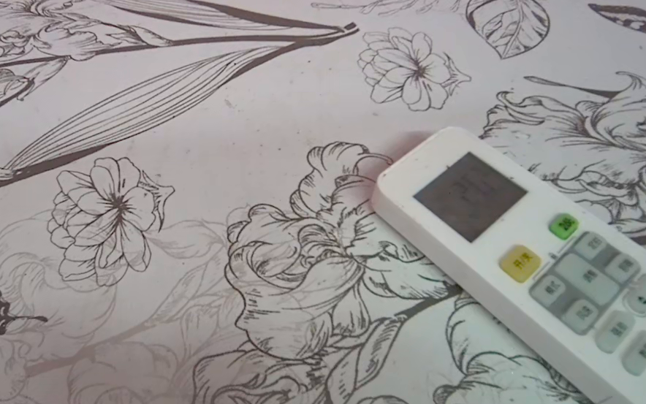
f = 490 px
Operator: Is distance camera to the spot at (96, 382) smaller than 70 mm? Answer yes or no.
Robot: No
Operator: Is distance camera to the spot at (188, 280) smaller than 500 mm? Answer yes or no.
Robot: Yes
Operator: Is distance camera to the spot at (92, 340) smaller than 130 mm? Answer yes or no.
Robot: No
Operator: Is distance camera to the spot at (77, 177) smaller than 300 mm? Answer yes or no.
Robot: Yes
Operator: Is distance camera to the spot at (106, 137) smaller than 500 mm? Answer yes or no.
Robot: Yes
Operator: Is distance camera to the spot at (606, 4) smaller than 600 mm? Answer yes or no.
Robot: Yes
